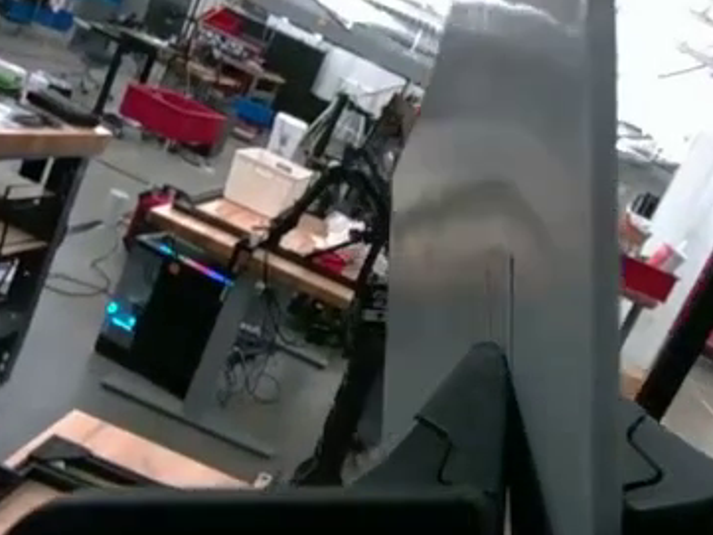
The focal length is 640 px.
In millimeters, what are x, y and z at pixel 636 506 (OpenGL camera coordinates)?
(24, -21, -53)

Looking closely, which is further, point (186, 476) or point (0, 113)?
point (0, 113)

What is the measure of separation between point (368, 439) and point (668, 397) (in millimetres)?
420

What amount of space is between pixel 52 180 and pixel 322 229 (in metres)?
1.006

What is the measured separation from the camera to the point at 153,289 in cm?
261.3

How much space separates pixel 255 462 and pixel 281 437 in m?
0.223

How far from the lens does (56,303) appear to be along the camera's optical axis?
2895 mm

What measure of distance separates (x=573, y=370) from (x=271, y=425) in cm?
273.1

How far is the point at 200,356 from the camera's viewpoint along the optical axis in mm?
2549

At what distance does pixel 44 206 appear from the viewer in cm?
190.2

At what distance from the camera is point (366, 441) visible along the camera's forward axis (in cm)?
92.7

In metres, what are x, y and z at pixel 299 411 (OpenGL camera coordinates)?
(-0.237, -0.628, -2.873)

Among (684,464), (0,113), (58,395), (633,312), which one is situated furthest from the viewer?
(633,312)

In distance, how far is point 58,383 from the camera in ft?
7.873

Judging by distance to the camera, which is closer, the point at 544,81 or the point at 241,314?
the point at 544,81

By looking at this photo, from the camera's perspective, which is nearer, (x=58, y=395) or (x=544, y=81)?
(x=544, y=81)

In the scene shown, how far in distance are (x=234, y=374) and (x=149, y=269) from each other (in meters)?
0.603

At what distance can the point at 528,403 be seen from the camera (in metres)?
0.079

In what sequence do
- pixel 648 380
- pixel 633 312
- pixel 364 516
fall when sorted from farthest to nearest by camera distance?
1. pixel 633 312
2. pixel 648 380
3. pixel 364 516

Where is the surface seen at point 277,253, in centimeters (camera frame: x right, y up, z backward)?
(-27.0, 5.0, -235.0)

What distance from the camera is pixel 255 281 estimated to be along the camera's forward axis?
2.387 metres

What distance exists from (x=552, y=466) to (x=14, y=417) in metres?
2.387

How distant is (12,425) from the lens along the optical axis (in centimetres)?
213.0
